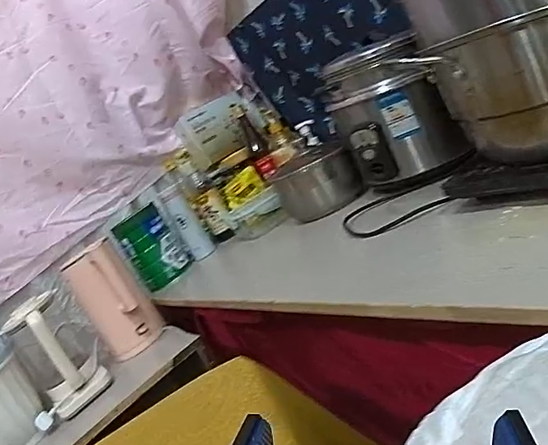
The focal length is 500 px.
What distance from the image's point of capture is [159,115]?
1355mm

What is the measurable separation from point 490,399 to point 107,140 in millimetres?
1139

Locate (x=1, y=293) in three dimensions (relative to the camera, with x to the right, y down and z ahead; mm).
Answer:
(-648, 135, 1051)

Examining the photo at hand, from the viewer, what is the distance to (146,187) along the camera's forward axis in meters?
1.325

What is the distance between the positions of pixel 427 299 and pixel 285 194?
0.565 meters

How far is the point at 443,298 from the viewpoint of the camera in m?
0.457

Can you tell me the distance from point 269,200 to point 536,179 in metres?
0.639

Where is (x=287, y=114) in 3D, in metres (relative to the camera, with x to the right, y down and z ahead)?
(0.033, -0.319, 1.465)

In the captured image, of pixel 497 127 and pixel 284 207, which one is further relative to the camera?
pixel 284 207

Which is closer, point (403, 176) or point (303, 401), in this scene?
point (303, 401)

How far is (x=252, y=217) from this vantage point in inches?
43.57

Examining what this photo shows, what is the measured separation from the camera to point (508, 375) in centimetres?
31.9

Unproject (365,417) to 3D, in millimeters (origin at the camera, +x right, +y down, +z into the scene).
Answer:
(163, 361, 873)

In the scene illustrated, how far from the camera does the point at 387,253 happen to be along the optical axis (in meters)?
0.638

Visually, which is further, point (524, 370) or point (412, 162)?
point (412, 162)

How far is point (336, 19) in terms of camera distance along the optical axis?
43.73 inches

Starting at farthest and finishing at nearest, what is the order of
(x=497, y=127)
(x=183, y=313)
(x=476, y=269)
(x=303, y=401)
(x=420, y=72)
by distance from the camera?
(x=183, y=313)
(x=420, y=72)
(x=303, y=401)
(x=497, y=127)
(x=476, y=269)

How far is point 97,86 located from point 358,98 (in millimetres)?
748

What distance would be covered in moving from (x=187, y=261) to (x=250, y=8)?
78.1 centimetres

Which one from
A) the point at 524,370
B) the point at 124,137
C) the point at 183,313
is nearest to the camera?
the point at 524,370

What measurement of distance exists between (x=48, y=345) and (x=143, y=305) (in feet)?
0.772

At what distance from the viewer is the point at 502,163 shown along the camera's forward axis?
59.1cm

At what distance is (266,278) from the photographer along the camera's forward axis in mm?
801
